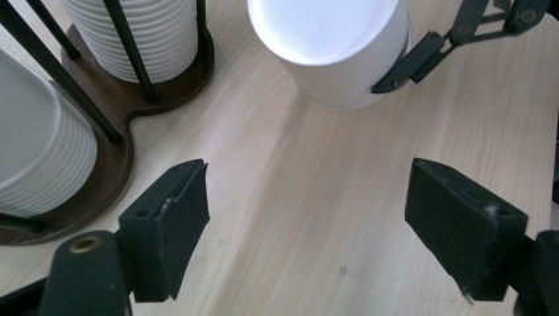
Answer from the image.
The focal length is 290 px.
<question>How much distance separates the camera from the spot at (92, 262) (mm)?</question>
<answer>roughly 56 mm</answer>
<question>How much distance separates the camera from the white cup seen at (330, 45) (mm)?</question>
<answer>roughly 104 mm</answer>
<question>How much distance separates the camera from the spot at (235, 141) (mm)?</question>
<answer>roughly 216 mm</answer>
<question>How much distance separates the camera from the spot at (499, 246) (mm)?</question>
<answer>roughly 65 mm</answer>
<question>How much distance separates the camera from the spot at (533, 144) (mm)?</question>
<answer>roughly 271 mm</answer>
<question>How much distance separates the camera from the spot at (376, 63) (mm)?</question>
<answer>roughly 126 mm</answer>
